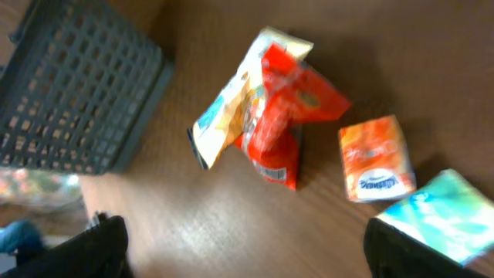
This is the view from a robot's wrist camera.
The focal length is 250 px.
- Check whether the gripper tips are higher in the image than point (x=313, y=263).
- Yes.
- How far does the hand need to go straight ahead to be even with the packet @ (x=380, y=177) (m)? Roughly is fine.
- Approximately 0.11 m.
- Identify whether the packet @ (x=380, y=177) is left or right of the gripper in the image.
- Right.
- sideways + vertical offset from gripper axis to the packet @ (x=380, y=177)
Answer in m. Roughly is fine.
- 0.12 m right and 0.05 m down.
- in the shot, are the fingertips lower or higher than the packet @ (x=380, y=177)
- Lower.
